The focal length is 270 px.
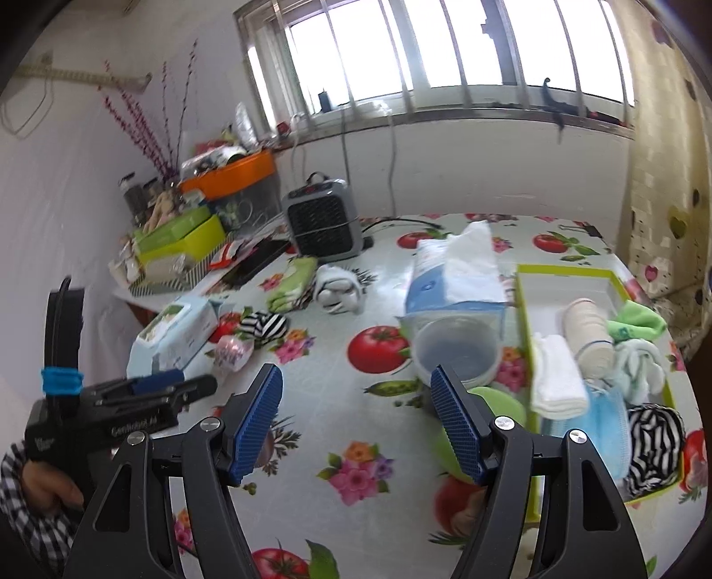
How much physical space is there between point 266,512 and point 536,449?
20.7cm

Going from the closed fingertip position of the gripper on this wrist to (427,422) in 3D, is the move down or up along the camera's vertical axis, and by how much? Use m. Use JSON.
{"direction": "down", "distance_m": 0.067}

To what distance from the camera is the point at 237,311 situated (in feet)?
1.36

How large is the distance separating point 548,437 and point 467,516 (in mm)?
128

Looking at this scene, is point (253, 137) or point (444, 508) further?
point (253, 137)

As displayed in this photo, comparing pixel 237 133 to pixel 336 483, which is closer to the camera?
pixel 336 483

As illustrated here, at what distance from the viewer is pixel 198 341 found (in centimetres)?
34.9

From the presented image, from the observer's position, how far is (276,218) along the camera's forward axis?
755mm

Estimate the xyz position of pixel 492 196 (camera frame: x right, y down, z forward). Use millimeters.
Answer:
(328, -242, 556)

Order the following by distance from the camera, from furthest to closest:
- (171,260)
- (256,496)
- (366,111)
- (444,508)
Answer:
1. (366,111)
2. (171,260)
3. (256,496)
4. (444,508)

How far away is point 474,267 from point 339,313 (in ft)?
0.57

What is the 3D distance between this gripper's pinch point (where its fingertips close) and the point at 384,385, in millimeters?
131

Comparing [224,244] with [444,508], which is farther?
[224,244]

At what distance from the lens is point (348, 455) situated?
0.652ft

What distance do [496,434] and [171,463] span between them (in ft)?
0.33

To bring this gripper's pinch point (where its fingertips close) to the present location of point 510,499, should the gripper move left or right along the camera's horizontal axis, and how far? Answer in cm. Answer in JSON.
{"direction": "right", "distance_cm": 3.6}

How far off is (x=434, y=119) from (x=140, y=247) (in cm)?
84.2

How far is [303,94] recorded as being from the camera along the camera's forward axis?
1.908ft

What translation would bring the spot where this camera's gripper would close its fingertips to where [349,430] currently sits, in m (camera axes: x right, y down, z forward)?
(-0.005, 0.077, 0.089)

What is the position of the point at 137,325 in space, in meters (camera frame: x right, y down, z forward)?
(-0.945, 0.115, 0.920)

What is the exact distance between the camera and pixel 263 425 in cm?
8.9

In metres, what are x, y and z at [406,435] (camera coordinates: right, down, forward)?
(0.043, 0.112, 0.202)

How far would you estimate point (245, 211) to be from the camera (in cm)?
70.4

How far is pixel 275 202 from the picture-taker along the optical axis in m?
0.80

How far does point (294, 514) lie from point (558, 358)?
24.4 centimetres

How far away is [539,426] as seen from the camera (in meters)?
0.14

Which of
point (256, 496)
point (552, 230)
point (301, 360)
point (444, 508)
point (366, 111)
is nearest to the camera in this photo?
point (444, 508)
